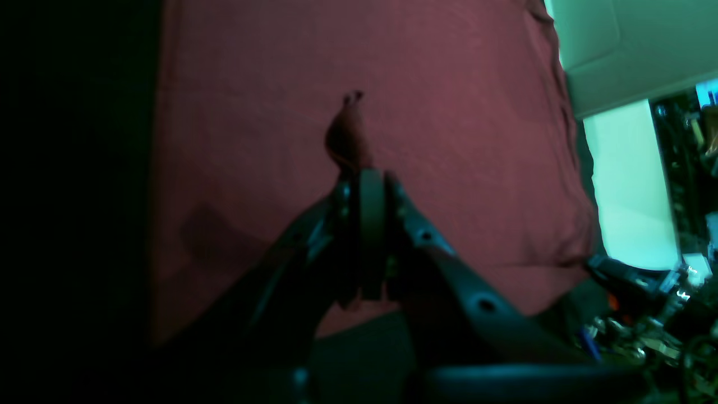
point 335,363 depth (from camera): 0.220 metres.
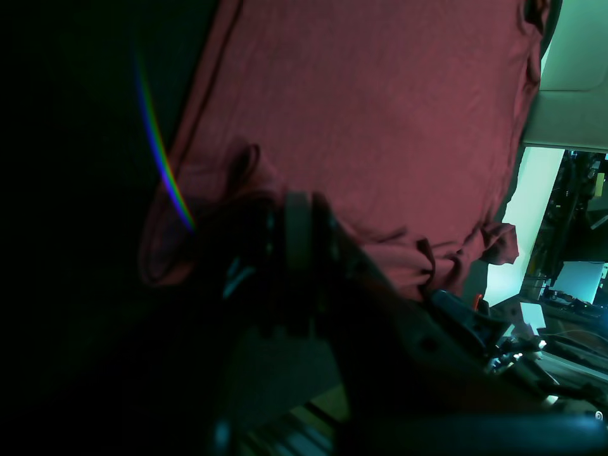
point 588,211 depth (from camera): 1.541 metres.
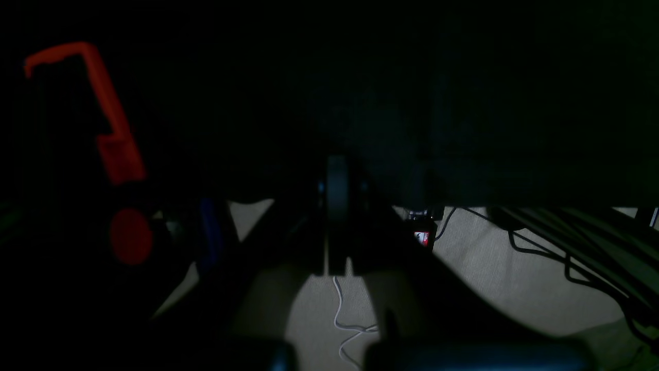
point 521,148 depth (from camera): 0.135 metres.
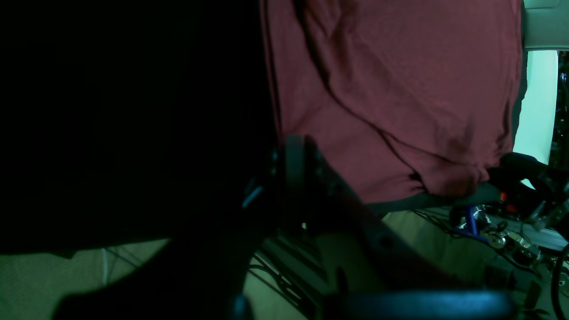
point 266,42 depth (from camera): 0.164 metres.
